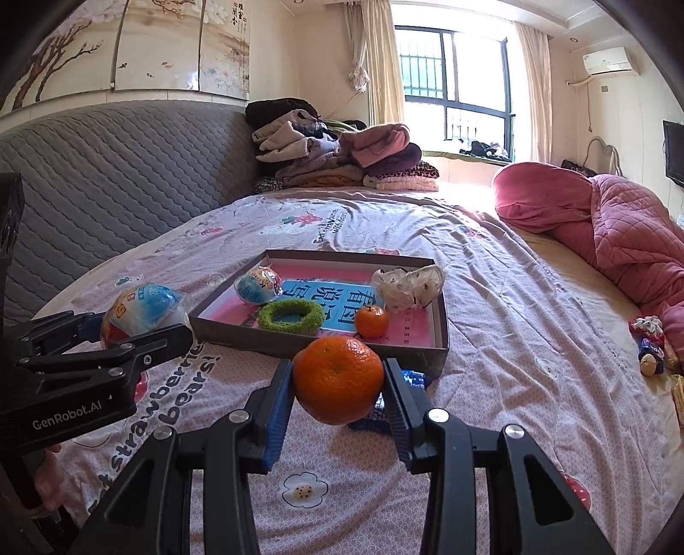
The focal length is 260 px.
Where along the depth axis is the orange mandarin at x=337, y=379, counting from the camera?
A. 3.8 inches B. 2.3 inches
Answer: A.
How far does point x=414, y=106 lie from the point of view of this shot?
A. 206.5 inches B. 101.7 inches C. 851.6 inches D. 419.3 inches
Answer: B.
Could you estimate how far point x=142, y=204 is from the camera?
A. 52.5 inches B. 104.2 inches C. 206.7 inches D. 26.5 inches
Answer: D.
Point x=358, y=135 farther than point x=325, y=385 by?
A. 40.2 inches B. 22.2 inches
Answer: A.
